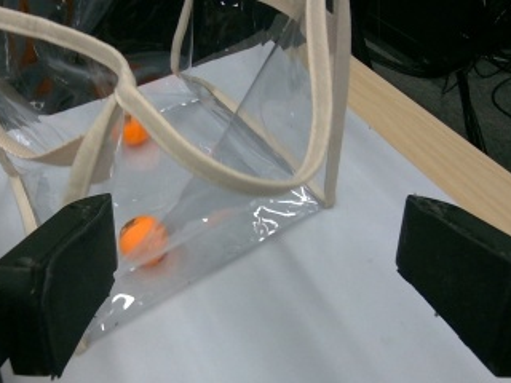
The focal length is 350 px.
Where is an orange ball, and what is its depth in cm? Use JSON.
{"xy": [142, 235], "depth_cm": 27.2}
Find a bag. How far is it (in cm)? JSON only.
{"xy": [222, 126], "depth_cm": 39.3}
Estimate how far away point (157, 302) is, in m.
0.277
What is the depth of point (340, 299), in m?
0.273
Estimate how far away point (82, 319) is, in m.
0.074
